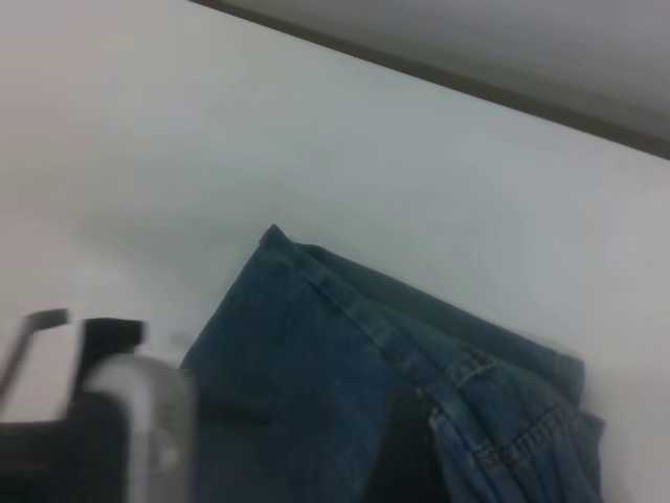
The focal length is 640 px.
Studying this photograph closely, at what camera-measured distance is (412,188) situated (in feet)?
1.45

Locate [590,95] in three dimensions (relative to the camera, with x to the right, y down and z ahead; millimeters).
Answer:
(192, -118, 471)

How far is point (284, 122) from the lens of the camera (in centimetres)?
47.3

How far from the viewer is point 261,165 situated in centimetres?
46.5

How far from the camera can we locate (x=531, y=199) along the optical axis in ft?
1.40

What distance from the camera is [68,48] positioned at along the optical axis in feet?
1.72

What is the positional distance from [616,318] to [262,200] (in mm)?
246

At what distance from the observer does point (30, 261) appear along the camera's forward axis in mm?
471

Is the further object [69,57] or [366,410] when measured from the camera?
[69,57]

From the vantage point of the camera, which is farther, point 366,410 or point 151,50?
point 151,50

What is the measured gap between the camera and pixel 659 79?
17.21 inches

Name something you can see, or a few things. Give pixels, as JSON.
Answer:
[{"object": "blurred grey-and-black block", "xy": [126, 419]}]

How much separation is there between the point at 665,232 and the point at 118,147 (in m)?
0.39

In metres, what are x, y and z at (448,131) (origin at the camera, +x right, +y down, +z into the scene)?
(0.084, -0.089, 0.451)

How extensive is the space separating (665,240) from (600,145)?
0.08 meters

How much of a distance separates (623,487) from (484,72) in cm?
30.7

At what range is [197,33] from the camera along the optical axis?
50.9 cm
